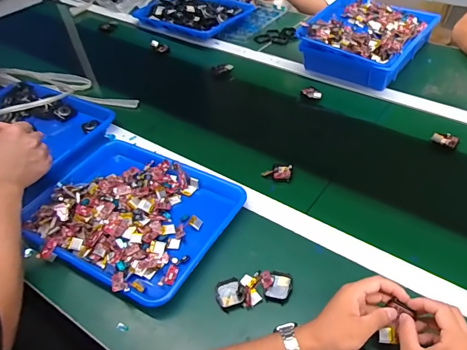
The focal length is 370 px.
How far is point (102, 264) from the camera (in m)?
0.611
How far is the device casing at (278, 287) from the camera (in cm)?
54.3
